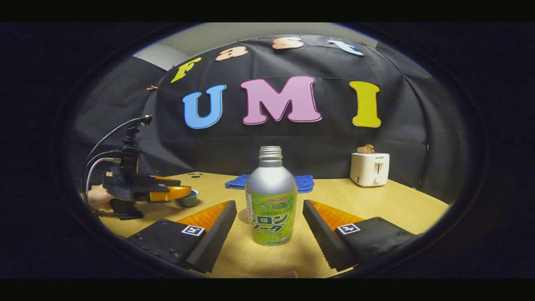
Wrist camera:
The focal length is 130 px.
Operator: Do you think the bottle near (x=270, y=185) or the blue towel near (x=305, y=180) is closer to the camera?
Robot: Should be the bottle.
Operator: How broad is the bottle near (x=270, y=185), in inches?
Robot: Around 2.6 inches across.
